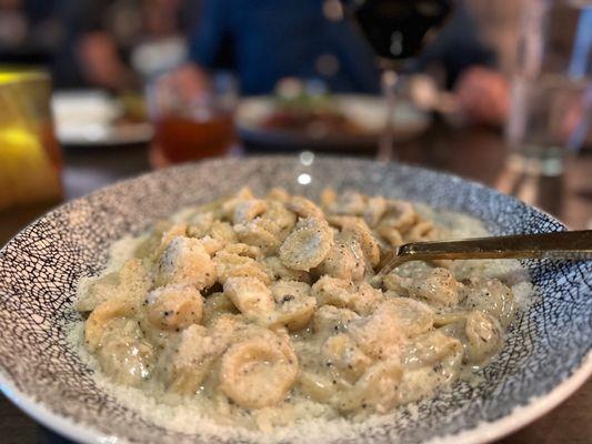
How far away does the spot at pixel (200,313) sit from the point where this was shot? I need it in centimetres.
around 64.3 centimetres
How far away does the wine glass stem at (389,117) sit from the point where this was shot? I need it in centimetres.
around 94.6 centimetres
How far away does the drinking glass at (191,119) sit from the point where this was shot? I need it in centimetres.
around 100.3 centimetres
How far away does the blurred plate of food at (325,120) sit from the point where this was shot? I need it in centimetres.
around 111.6 centimetres
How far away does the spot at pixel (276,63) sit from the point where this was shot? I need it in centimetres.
around 147.8 centimetres
